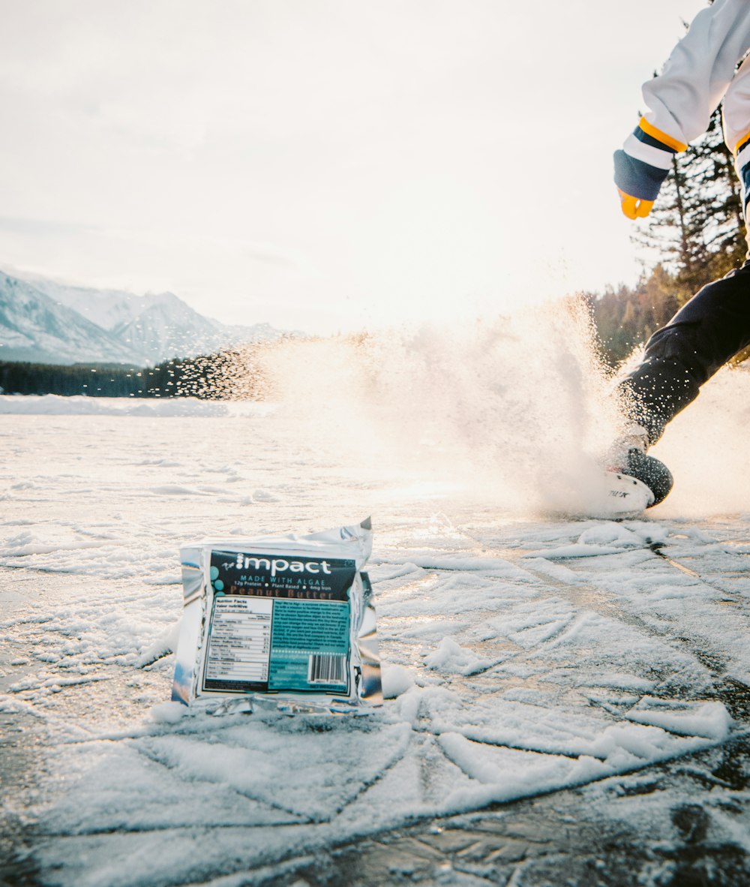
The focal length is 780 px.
I'd like to know the distance between the impact protein bar package at (280, 623) and the nutrition facts label at (238, 643). Round it.
about 1 in
Please compute the straight-line distance between the surface at (223, 559) and the surface at (324, 607). Round it.
about 2 in
The impact protein bar package is how far from the camera? Round it.
about 16 in
How far away from the viewer does the nutrition facts label sit? Round it.
about 16 in
Along the viewing direction, how far away is the teal label panel? Round it.
about 16 in
Give the depth of the surface at (223, 559) relative to the camera. Round it.
about 16 in
Along the viewing direction, how far away is the surface at (324, 607)? Round it.
about 16 in
So how far away from us is the surface at (315, 712) in this picture? Round it.
about 15 in
